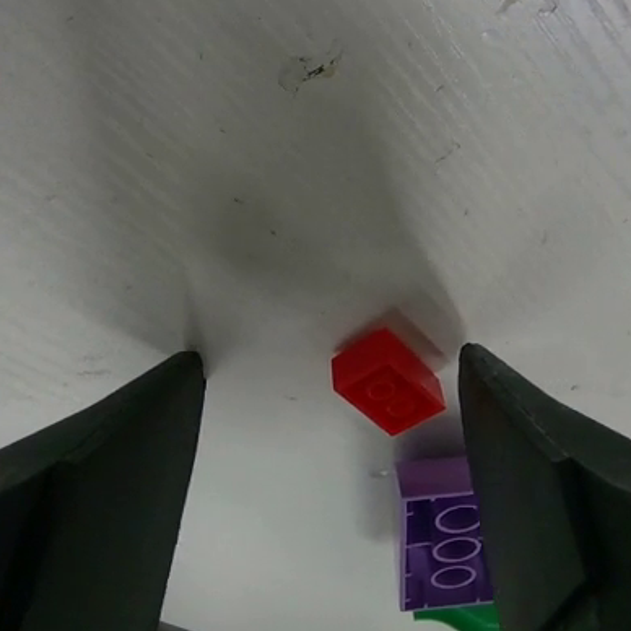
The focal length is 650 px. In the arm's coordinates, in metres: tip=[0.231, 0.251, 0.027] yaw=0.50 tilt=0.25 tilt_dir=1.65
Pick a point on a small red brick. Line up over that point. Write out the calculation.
Small red brick: at (386, 381)
Where the gripper would land: (330, 360)
Error right in the image ≈ 0.011 m
Error up in the image ≈ 0.000 m
Image right, in the arm's axes = (cos(yaw), sin(yaw)) = (cos(0.50), sin(0.50)) = (0.878, 0.479)
Image up, in the arm's axes = (-sin(yaw), cos(yaw)) = (-0.479, 0.878)
Move = error right × image right + error up × image up = 0.011 × (0.878, 0.479) + 0.000 × (-0.479, 0.878) = (0.010, 0.005) m
Target = tip + move = (0.231, 0.251) + (0.010, 0.005) = (0.241, 0.256) m
Distance to move = √(0.010² + 0.005²) = 0.011 m
Already lined up (within 0.02 m)? 0.011 < 0.02, so yes
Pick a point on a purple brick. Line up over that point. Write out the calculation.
Purple brick: at (444, 550)
Where the gripper would land: (330, 360)
Error right in the image ≈ 0.028 m
Error up in the image ≈ -0.061 m
Image right, in the arm's axes = (cos(yaw), sin(yaw)) = (cos(0.50), sin(0.50)) = (0.878, 0.479)
Image up, in the arm's axes = (-sin(yaw), cos(yaw)) = (-0.479, 0.878)
Move = error right × image right + error up × image up = 0.028 × (0.878, 0.479) + (-0.061) × (-0.479, 0.878) = (0.054, -0.040) m
Target = tip + move = (0.231, 0.251) + (0.054, -0.040) = (0.285, 0.211) m
Distance to move = √(0.054² + (-0.040)²) = 0.067 m
Already lined up (within 0.02 m)? 0.067 ≥ 0.02, so no
